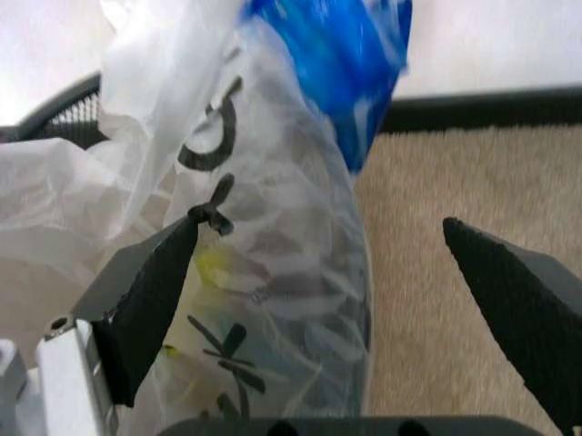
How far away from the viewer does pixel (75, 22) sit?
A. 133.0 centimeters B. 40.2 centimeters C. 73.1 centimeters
B
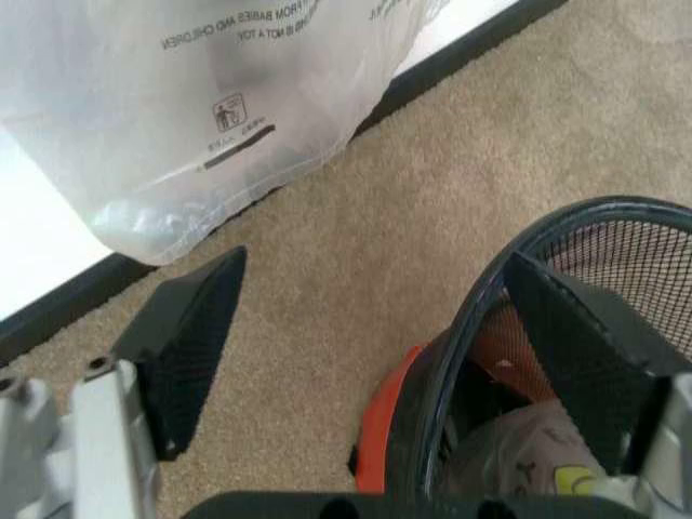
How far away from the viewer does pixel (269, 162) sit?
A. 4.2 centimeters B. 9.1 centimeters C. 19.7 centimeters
C
